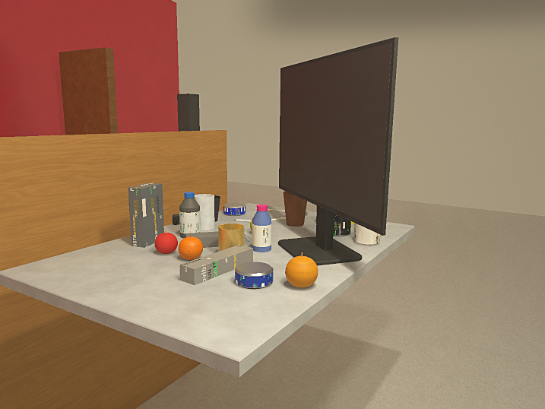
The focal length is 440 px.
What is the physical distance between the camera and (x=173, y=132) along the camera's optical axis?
1.628 metres

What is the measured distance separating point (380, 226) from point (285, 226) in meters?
0.599

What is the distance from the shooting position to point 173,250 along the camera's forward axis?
1.170 metres

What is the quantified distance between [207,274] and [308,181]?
1.363 feet

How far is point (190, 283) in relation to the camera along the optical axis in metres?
0.971

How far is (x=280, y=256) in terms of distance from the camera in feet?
3.825

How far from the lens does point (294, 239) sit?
1.288 m

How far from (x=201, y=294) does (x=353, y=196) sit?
15.72 inches

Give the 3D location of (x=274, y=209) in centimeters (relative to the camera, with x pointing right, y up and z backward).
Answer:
(0.9, -2.0, -175.0)

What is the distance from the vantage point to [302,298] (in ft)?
2.953

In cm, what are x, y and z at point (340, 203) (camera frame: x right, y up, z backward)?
(16.3, 0.3, -106.6)

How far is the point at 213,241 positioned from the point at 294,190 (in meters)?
0.293

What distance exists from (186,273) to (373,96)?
0.547 meters

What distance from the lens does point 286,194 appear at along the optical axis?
4.800ft

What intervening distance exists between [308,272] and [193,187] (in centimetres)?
93.7

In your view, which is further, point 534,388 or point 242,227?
point 534,388

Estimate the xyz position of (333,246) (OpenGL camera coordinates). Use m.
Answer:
(0.169, -0.117, -1.225)

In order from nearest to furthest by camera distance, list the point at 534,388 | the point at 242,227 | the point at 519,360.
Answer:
the point at 242,227
the point at 534,388
the point at 519,360

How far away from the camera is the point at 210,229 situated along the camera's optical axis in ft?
4.693

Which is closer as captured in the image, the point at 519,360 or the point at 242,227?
the point at 242,227

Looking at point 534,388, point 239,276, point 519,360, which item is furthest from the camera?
point 519,360

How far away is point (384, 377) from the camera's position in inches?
71.92
